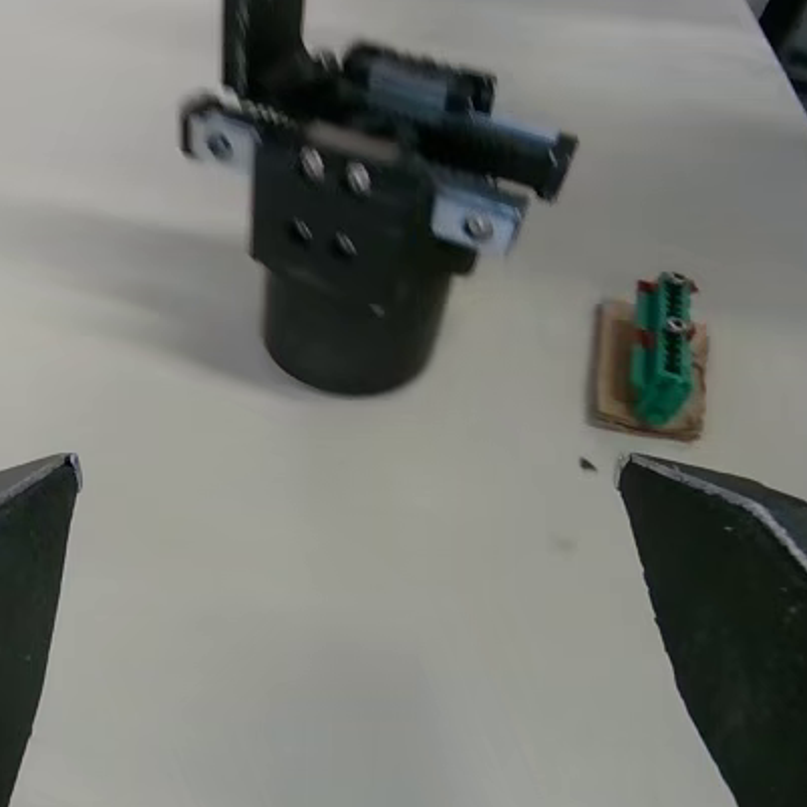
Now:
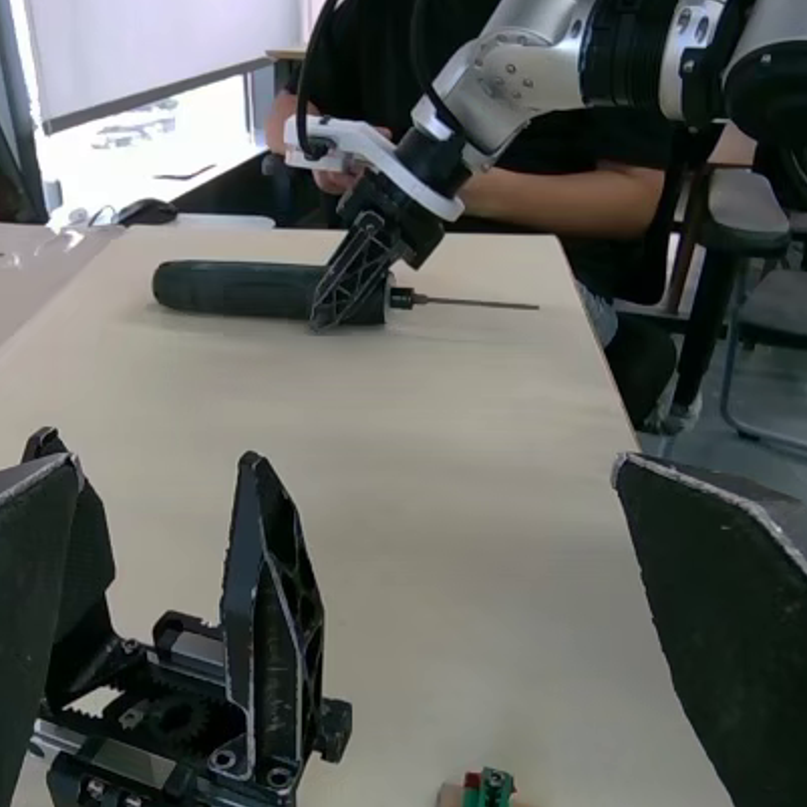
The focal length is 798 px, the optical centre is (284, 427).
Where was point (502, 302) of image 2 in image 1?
out of view
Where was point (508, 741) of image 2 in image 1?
[668, 270]
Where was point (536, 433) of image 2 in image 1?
[665, 28]
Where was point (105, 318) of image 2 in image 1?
out of view
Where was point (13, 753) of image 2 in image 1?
on the gripper
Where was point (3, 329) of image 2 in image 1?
out of view
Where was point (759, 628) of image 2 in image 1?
on the gripper
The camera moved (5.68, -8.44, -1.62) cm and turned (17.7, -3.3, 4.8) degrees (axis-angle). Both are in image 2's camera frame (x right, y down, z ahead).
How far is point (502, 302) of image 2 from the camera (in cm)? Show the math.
Same point in image 1: out of view, so can't triangulate
Estimated depth: about 55.3 cm
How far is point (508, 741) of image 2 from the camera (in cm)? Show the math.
Same point in image 1: (668, 270)
Lens distortion: small
Corrected for the turn = (668, 270) rotated by (-17.7, 3.3, -4.8) degrees = (714, 484)
Shift in y = 484 - 741 = -257 px
Pixels from centre = 484 - 427 = 57 px
Depth = (focal length * move down - pixels from centre * move ahead) / shift = (798 * (-8.44) - 57 * (-1.62)) / (-257) = (-6735.12 - (-92.34)) / (-257) = -6642.78 / (-257) = 25.8 cm
